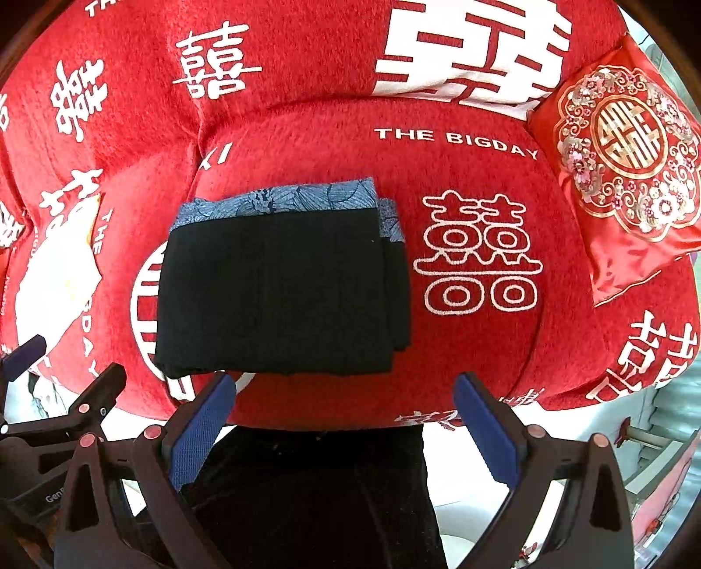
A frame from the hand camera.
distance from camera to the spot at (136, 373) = 31.0 cm
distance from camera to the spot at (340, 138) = 36.4 cm
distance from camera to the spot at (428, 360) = 29.6 cm
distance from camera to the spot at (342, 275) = 23.8 cm
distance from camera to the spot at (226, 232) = 25.2 cm
